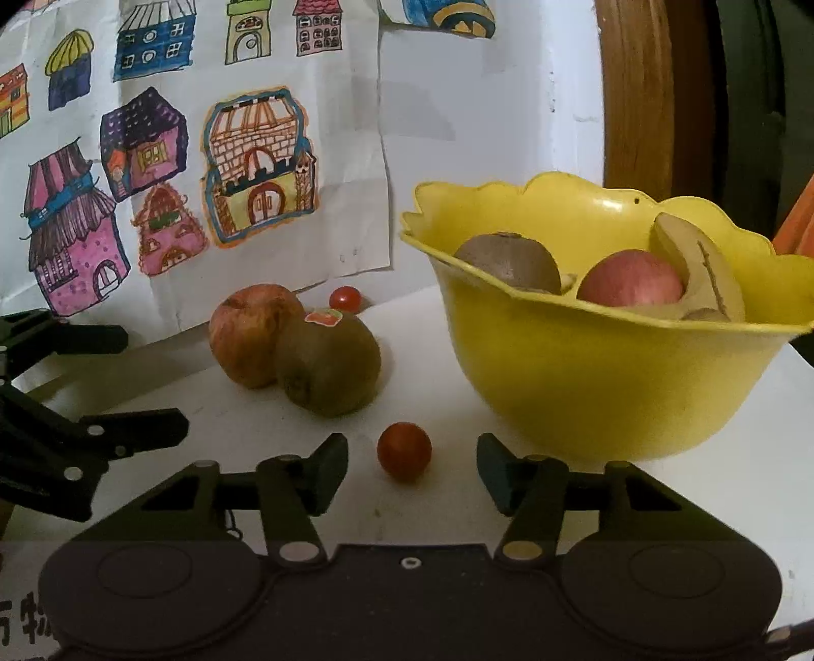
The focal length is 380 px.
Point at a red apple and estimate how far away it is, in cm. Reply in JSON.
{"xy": [247, 324], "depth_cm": 20.6}
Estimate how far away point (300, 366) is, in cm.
18.8
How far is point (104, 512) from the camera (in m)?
0.147
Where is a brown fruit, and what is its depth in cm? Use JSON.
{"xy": [515, 260], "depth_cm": 16.3}
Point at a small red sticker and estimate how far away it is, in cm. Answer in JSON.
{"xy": [329, 318], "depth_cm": 20.2}
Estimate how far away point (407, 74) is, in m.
0.253
